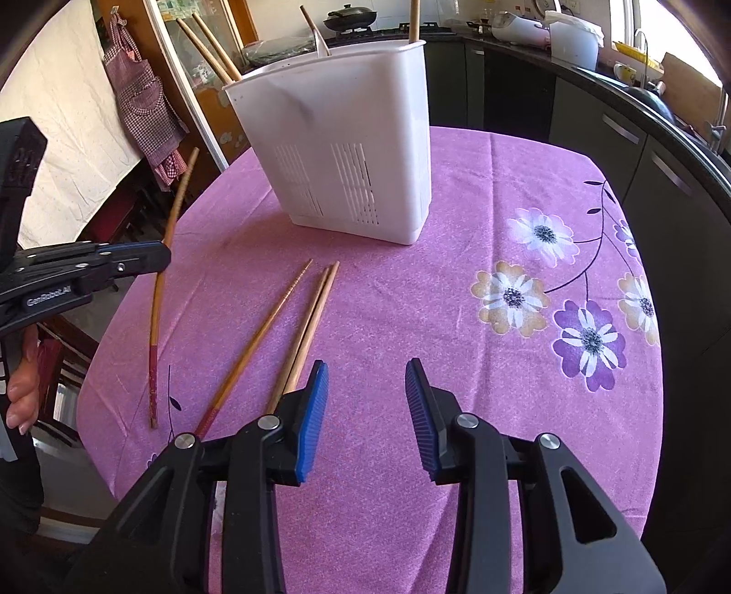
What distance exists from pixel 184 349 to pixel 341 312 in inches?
5.95

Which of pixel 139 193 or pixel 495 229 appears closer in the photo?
pixel 495 229

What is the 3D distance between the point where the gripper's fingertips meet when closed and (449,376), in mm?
66

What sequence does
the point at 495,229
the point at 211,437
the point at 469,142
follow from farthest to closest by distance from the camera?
the point at 469,142 > the point at 495,229 > the point at 211,437

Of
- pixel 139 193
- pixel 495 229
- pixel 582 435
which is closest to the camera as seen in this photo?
pixel 582 435

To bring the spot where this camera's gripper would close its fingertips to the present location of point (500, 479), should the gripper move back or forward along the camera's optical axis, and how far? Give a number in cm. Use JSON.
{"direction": "back", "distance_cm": 7.5}

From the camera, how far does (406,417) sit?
0.158 meters

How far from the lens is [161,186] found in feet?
3.414

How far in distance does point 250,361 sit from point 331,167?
0.512 ft

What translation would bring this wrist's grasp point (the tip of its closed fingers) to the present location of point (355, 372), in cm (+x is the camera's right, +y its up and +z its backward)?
(-0.6, -1.0, -5.1)

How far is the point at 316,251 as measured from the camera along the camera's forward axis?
24.7cm

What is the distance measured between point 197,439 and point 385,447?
11.6 centimetres

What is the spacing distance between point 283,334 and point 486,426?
0.163 meters

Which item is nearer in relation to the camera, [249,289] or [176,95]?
[249,289]

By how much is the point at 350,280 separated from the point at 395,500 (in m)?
0.161

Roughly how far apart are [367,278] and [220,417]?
157mm

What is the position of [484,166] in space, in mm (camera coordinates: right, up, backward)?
(143, 159, -281)

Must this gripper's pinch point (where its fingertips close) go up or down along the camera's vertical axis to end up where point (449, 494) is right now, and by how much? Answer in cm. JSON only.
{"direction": "down", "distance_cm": 7.3}

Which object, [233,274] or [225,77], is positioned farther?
[233,274]

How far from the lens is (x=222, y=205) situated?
0.336 metres

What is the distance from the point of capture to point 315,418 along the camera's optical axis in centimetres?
8.7

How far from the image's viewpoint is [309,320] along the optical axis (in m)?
0.207

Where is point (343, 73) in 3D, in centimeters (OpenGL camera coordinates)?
(-1.1, 12.4, -11.6)

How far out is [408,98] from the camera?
0.125 metres

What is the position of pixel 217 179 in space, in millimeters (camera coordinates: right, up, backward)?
(-245, 205, -396)

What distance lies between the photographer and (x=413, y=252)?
0.743 ft

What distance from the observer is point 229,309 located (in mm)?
230
